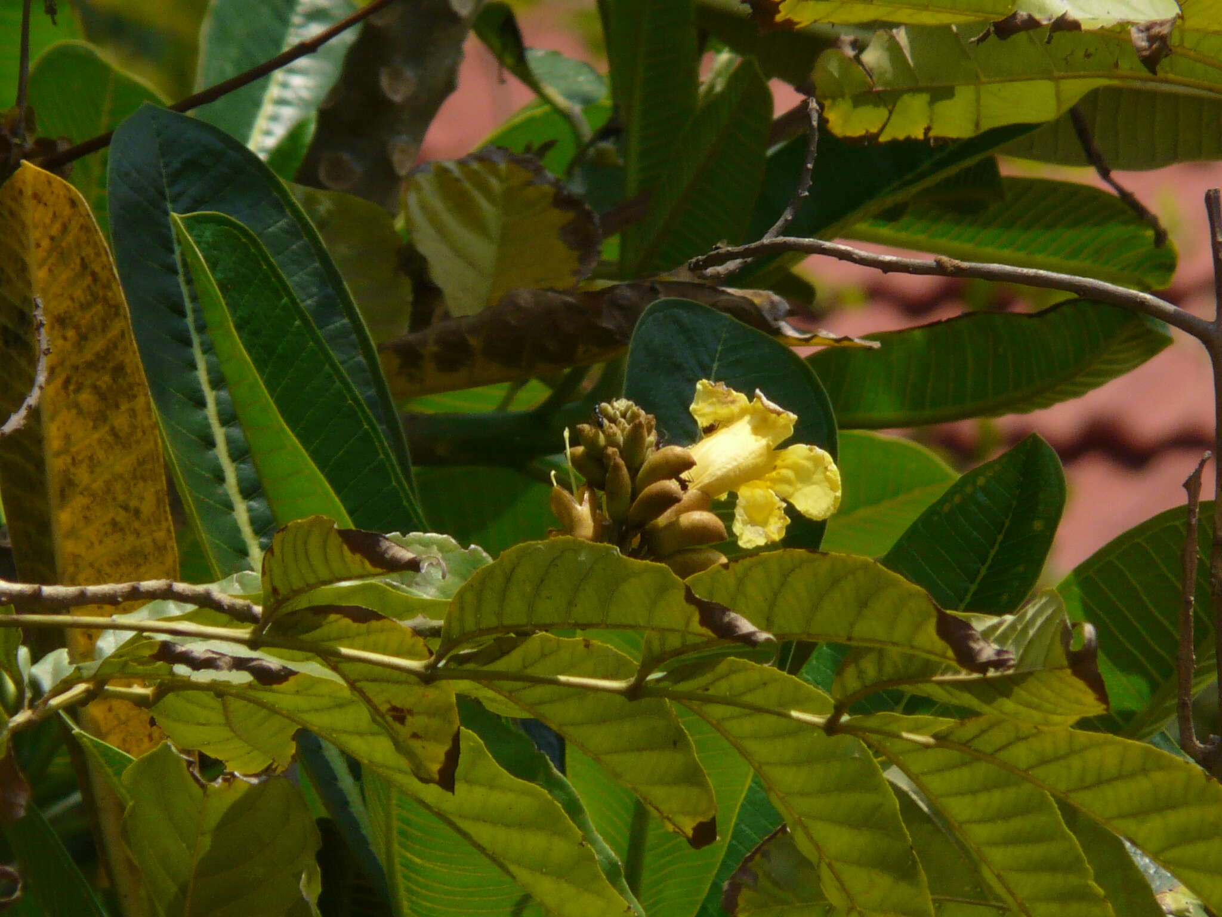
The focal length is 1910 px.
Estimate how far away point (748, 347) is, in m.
0.68
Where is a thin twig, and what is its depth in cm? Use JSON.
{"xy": [966, 273], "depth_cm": 58.5}
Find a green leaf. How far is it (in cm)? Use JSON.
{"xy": [179, 334], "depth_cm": 63.2}
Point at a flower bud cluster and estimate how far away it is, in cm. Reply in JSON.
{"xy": [638, 493], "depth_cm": 59.1}
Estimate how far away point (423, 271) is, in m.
0.81
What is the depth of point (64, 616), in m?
0.48
